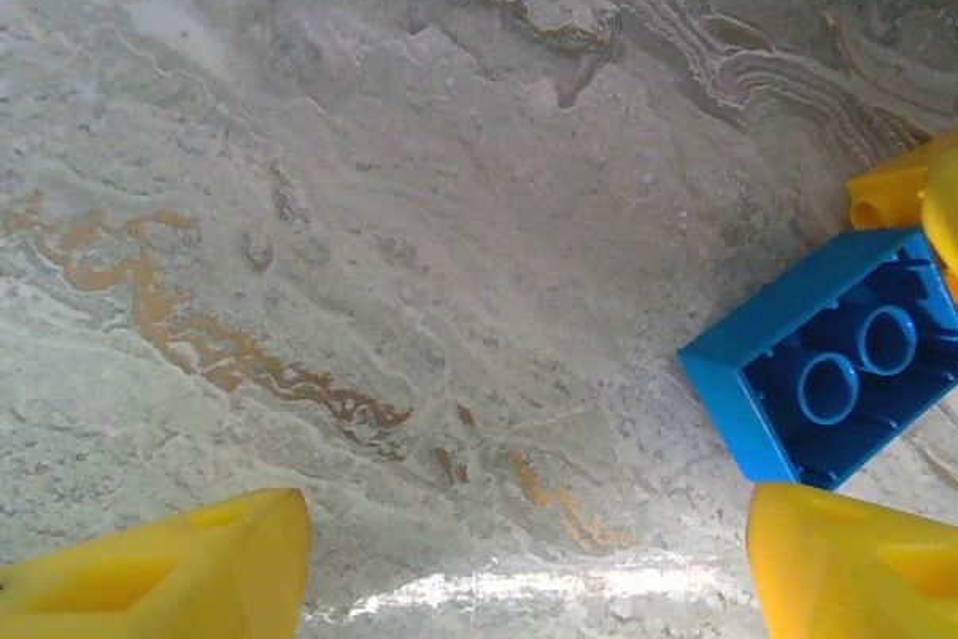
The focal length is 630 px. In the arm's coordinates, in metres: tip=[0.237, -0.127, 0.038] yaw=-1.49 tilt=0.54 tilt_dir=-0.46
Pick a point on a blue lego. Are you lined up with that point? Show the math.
Blue lego: pixel (817, 372)
Going straight down, the gripper lands at: (484, 472)
Gap right in the image ≈ 0.062 m
Gap up in the image ≈ 0.018 m
Image right, in the arm's axes = (cos(yaw), sin(yaw)) = (cos(-1.49), sin(-1.49)) = (0.081, -0.997)
Image up, in the arm's axes = (-sin(yaw), cos(yaw)) = (0.997, 0.081)
Move = gap right × image right + gap up × image up = 0.062 × (0.081, -0.997) + 0.018 × (0.997, 0.081) = (0.023, -0.060) m
Goal = tip + move = (0.237, -0.127) + (0.023, -0.060) = (0.260, -0.187) m
Length of the move = √(0.023² + (-0.060)²) = 0.064 m
Lined up (within 0.02 m)? 0.064 ≥ 0.02, so no
